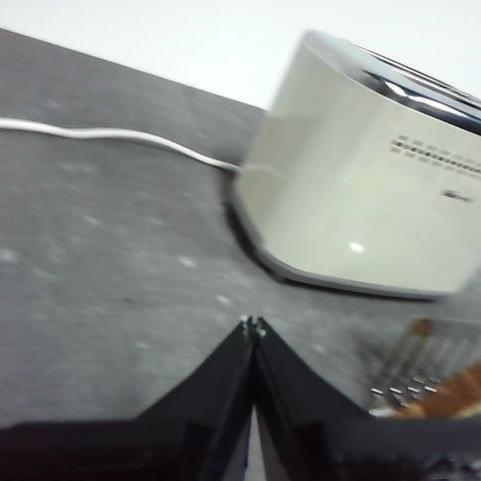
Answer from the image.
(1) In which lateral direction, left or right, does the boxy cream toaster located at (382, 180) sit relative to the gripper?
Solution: right
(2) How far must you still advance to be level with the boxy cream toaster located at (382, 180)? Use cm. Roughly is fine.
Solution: 22
